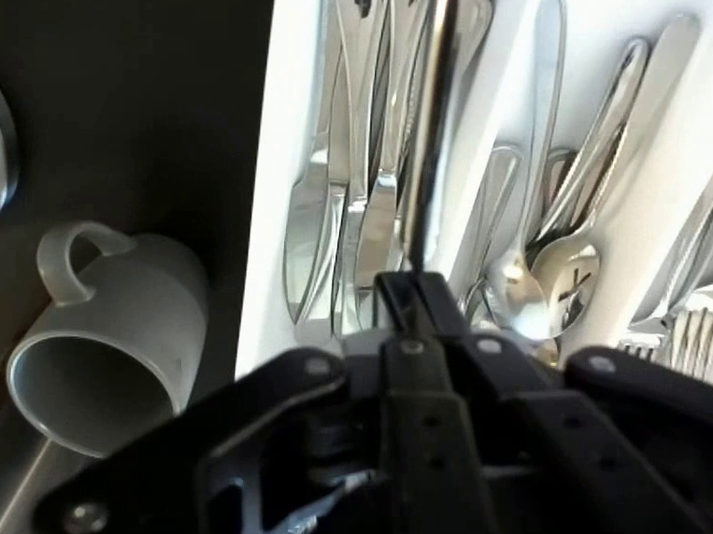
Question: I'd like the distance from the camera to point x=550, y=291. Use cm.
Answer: 36.3 cm.

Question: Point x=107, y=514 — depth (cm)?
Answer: 8.3 cm.

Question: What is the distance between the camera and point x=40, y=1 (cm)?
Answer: 32.6 cm.

